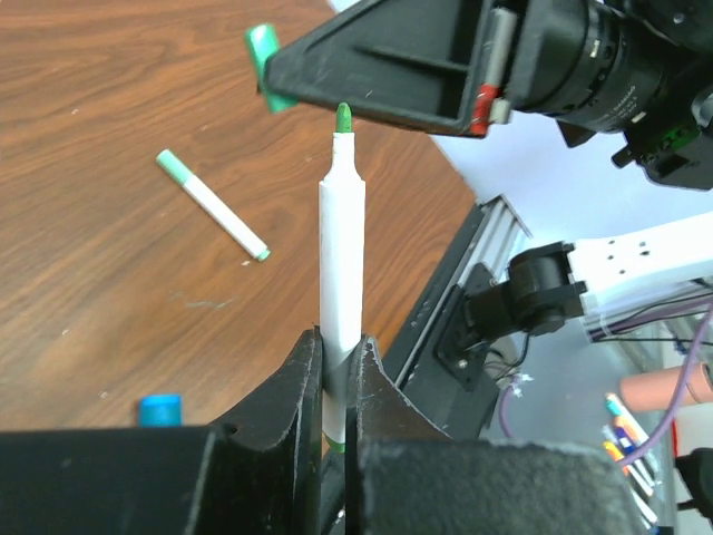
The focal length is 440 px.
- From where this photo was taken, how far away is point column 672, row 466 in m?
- Around 0.791 metres
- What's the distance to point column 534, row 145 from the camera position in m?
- Around 0.699 metres
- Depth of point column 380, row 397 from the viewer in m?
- Around 0.094 metres
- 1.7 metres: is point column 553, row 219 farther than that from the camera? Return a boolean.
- False
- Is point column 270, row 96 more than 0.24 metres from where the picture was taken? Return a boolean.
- False
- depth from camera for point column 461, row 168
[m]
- Around 0.778 metres
